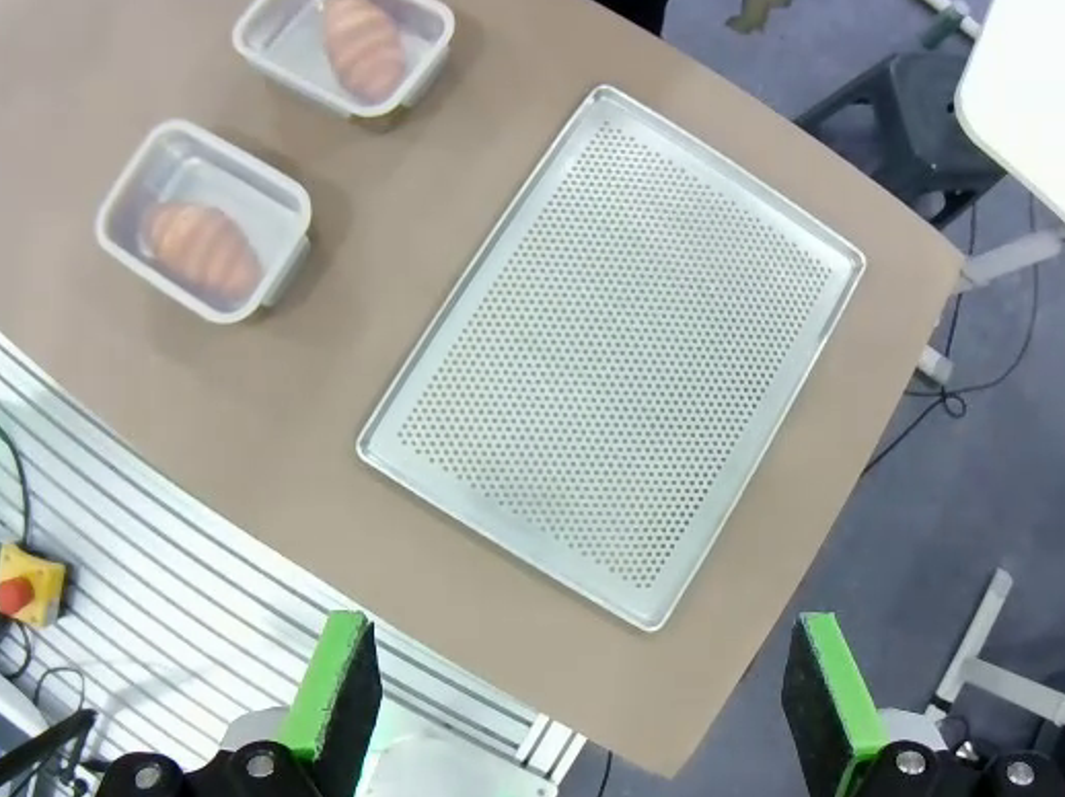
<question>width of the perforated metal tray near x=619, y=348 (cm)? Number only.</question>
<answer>31.0</answer>
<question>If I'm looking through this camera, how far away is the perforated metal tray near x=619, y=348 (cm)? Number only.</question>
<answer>64.7</answer>
